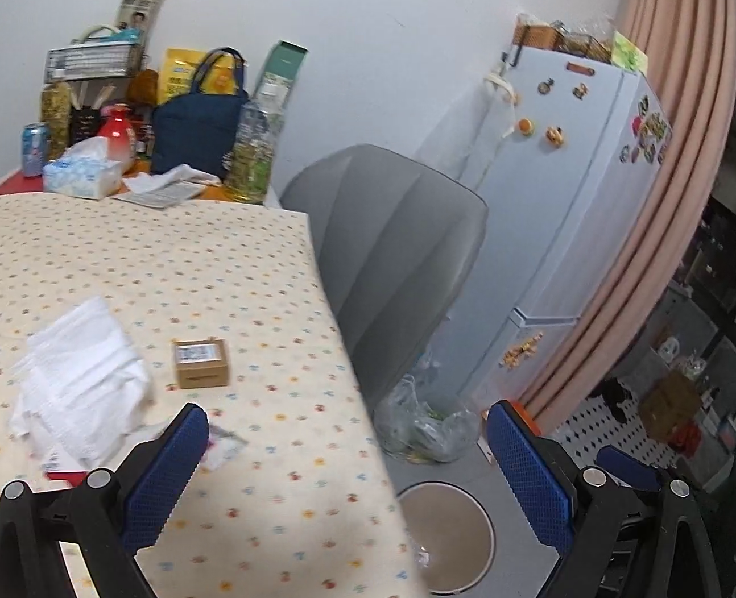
> Guess how far the tissue pack at pixel (x=81, y=173) is from the lens.
1) 0.21m
2) 0.05m
3) 0.10m
4) 0.41m
4
> Tell me which of the dotted tablecloth at pixel (x=210, y=261) and the round waste bin at pixel (x=451, y=538) sits nearer to the lens.
1) the round waste bin
2) the dotted tablecloth
2
> Please tell me the depth of the grey chair at pixel (x=392, y=250) as seen from the camera.
1) 1.44m
2) 0.73m
2
> What's the camera's distance to the small brown cardboard box at pixel (x=201, y=363)?
1) 0.45m
2) 0.26m
2
> Estimate how far from the lens the blue bag at pixel (x=201, y=125) is.
1) 0.57m
2) 0.85m
1
> What distance separates pixel (x=131, y=50) from the camera?
1) 1.28m
2) 0.83m
3) 0.54m
3
